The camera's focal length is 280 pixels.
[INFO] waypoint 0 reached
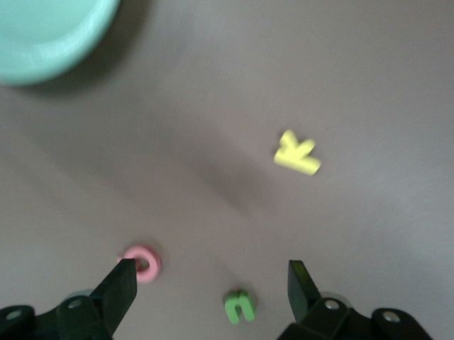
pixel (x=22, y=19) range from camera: 0.224 meters
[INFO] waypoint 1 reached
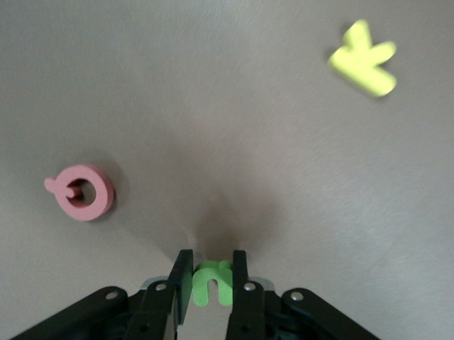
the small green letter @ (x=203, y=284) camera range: 0.155 meters
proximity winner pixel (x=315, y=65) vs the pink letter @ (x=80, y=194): Pixel (x=315, y=65)
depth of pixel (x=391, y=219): 0.152 meters
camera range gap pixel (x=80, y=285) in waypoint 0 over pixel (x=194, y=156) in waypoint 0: 0.044 meters
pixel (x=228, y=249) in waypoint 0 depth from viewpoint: 0.238 meters
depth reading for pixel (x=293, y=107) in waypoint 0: 0.209 meters
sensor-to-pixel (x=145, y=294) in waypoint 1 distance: 0.113 meters
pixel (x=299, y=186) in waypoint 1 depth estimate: 0.153 meters
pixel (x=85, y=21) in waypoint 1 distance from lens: 0.148 meters
